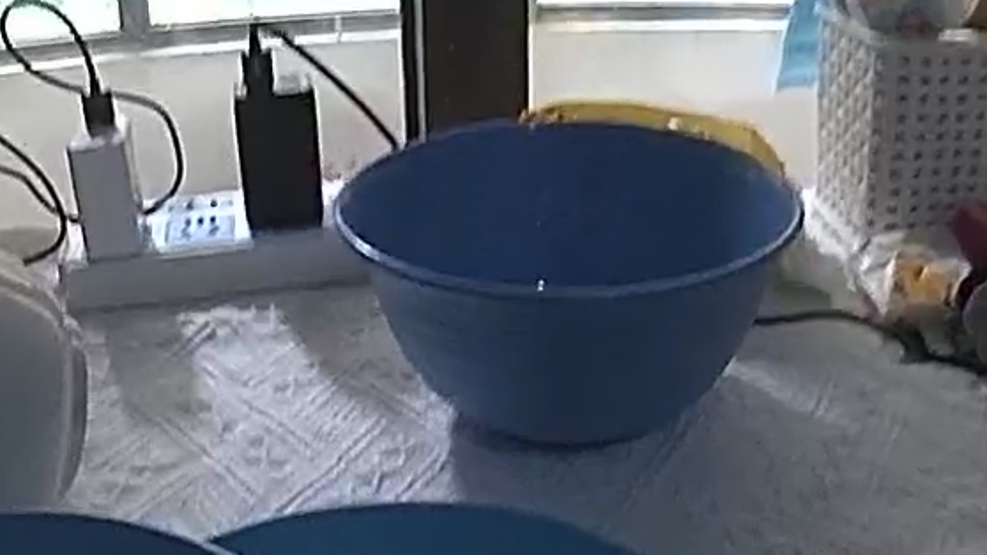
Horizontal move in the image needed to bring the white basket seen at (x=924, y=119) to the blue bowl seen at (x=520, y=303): left.
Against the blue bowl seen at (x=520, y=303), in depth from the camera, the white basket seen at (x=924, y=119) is farther.
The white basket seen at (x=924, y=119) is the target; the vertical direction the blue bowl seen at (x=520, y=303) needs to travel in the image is up.
